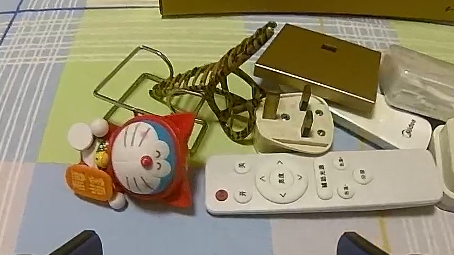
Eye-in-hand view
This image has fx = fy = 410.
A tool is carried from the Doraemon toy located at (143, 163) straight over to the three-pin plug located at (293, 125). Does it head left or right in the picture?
Right.

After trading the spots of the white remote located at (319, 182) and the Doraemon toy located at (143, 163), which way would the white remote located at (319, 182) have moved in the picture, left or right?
Left.

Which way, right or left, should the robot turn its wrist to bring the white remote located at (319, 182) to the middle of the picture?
Right.

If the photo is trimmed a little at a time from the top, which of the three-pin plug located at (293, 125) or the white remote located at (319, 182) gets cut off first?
The three-pin plug.

